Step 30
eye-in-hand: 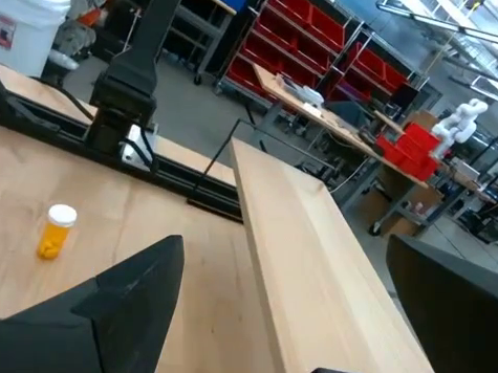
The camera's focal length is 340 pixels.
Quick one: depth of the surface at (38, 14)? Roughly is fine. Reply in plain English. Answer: Close to 1.8 m.
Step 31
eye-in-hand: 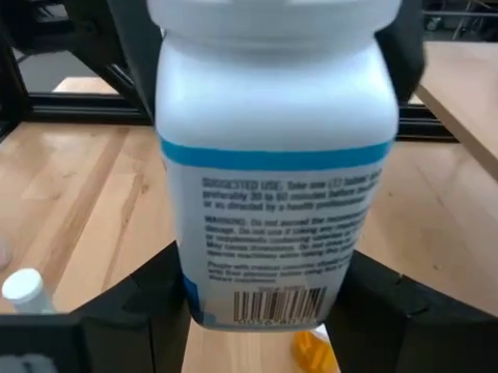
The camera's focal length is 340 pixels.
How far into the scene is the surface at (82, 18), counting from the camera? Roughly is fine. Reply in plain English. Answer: 0.1 m.
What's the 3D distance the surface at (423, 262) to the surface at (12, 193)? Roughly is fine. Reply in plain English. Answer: Best guess: 0.5 m.
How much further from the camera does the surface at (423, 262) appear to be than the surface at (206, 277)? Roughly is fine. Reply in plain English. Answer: The surface at (423, 262) is 0.3 m farther back.
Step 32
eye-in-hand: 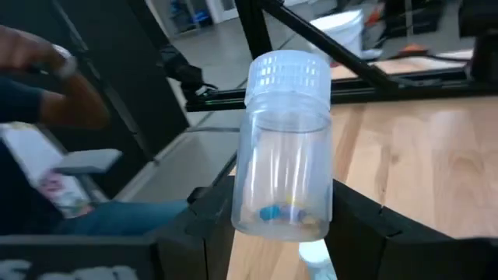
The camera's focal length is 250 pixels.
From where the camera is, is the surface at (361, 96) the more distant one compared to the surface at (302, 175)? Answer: Yes.
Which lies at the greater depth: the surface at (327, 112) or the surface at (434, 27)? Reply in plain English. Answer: The surface at (434, 27) sits farther back.
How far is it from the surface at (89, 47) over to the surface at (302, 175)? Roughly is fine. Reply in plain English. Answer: Just about 2.1 m.
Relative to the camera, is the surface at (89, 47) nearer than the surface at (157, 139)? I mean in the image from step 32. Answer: Yes.
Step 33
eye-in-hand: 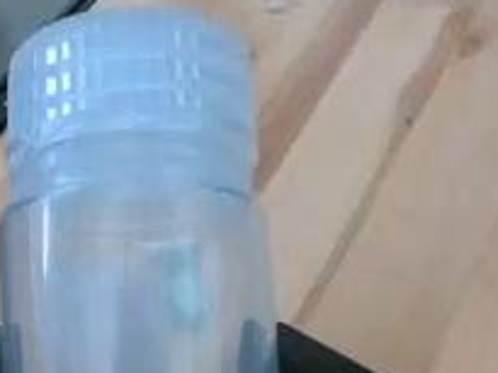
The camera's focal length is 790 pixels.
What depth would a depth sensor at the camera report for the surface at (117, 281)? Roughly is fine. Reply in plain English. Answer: The depth is 0.1 m.
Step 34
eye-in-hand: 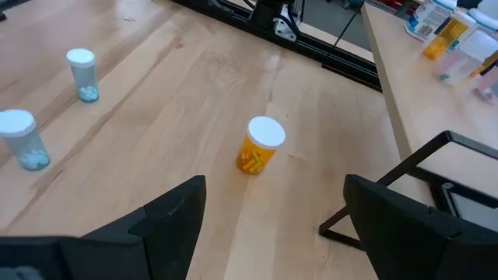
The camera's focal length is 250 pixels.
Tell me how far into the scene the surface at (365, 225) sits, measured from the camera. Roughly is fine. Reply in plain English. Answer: I'd say 0.1 m.
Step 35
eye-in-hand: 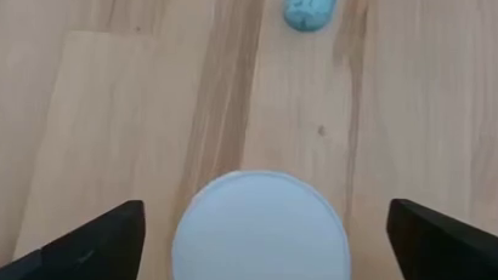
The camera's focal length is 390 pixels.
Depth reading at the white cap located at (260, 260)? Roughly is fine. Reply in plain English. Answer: Estimated at 0.1 m.
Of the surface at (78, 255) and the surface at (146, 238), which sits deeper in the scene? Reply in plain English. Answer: The surface at (146, 238) is further.
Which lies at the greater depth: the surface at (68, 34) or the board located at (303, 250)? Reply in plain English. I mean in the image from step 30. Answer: The surface at (68, 34) sits farther back.
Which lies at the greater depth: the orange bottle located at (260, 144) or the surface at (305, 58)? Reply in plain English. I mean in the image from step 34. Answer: The more distant is the surface at (305, 58).
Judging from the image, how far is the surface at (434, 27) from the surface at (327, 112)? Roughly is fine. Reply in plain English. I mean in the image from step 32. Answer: About 3.4 m.
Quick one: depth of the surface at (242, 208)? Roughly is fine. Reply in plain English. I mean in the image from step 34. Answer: About 0.3 m.
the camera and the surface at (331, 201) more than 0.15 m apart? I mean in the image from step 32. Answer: No.
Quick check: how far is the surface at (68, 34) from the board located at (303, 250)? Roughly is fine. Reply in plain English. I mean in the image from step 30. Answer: Somewhere around 2.8 m.
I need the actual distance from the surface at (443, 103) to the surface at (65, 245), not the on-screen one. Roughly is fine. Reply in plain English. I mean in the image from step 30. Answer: They're about 5.6 m apart.
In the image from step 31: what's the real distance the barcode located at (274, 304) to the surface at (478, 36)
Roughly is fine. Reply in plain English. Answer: Just about 3.5 m.
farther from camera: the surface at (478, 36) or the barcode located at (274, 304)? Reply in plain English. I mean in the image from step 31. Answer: That would be the surface at (478, 36).
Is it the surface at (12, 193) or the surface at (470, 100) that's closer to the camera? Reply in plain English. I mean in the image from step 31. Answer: The surface at (470, 100), by the look of it.
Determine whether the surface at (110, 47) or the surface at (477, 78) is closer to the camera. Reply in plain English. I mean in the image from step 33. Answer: The nearer one is the surface at (110, 47).
